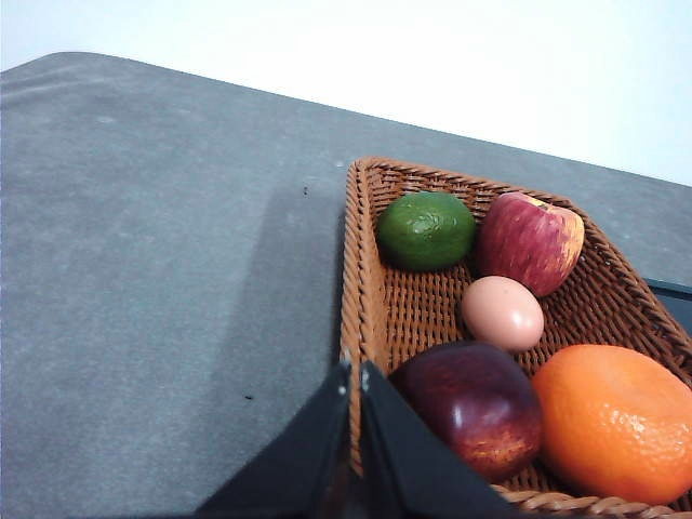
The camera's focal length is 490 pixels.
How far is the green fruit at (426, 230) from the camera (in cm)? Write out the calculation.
Actual span: about 5.7 cm
Opposite edges: (426, 191), (426, 271)
Apparent span = 271 - 191 = 80 px
Distance = focal length * actual span / apparent span = 490 * 5.7 / 80 = 34.9 cm
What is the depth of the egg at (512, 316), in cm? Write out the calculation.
Actual span: about 5.0 cm
Opposite edges: (463, 298), (543, 328)
Apparent span = sqrt((543 - 463)^2 + (328 - 298)^2) = 85 px
Distance = focal length * actual span / apparent span = 490 * 5.0 / 85 = 28.8 cm
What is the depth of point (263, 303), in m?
0.32
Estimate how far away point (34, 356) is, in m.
0.25
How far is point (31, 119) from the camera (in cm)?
45.9
